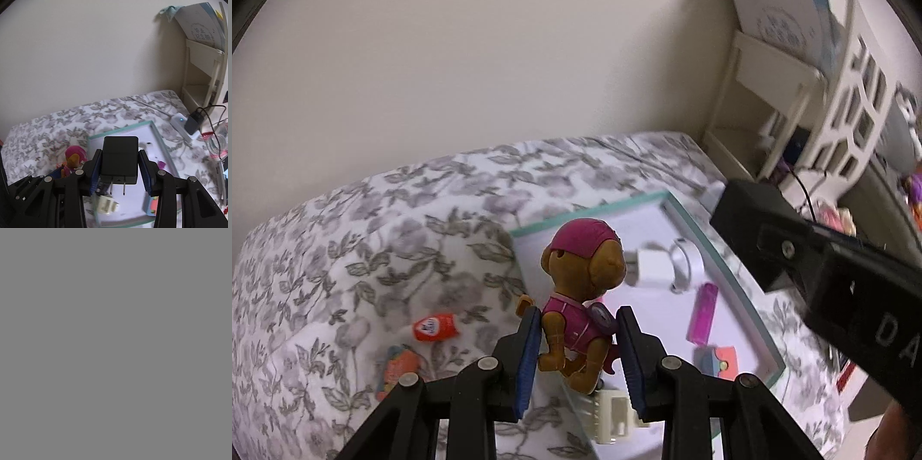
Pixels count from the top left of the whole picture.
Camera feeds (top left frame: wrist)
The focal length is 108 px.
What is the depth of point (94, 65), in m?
0.41
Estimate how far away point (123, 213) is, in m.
0.20
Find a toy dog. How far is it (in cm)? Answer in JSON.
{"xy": [74, 161], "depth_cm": 14.9}
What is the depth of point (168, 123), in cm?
36.7
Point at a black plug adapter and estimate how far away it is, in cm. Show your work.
Pixel: (120, 158)
Edge pixels: (101, 165), (138, 165)
Size in pixels = 138 - 101 = 37 px
Real size ≈ 3.6 cm
Distance from the camera = focal length × real size / size in pixels = 108 × 3.6 / 37 = 10.5 cm
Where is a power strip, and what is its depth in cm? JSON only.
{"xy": [185, 127], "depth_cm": 30.0}
